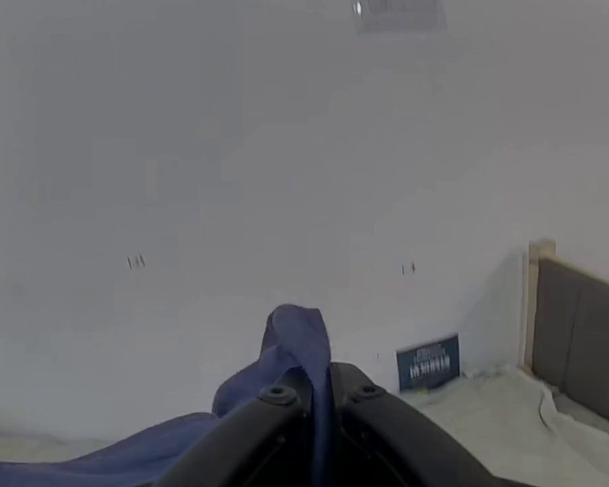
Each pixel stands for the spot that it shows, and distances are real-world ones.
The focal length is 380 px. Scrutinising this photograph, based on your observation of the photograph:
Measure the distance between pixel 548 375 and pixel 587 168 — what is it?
0.592 meters

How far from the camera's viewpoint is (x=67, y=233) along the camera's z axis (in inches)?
29.74

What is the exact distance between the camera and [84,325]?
805mm

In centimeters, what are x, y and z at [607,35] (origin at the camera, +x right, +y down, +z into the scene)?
(92.1, -61.1, 79.1)

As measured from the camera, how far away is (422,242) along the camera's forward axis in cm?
85.8

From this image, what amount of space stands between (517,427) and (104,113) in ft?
3.574

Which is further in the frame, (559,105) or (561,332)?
(559,105)

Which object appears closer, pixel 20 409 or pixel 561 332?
pixel 561 332

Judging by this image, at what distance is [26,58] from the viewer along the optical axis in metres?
0.649

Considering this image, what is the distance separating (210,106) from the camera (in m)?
0.734

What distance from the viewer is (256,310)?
2.773 feet

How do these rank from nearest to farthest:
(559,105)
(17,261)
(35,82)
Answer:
(35,82), (17,261), (559,105)

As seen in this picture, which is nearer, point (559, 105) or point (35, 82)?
point (35, 82)

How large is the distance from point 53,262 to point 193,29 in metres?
0.606

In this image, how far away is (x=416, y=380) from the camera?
3.072ft

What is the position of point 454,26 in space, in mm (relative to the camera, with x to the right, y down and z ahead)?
(349, -503, 747)

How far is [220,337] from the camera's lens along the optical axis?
0.849 m

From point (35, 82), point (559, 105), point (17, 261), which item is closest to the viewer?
point (35, 82)

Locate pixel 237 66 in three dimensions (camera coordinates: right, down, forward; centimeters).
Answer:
(-14.3, -36.1, 72.0)

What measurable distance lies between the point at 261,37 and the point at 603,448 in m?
1.062

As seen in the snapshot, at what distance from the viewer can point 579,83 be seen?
81.6cm

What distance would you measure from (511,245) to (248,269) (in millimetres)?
660

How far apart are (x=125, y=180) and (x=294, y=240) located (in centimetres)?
38.4
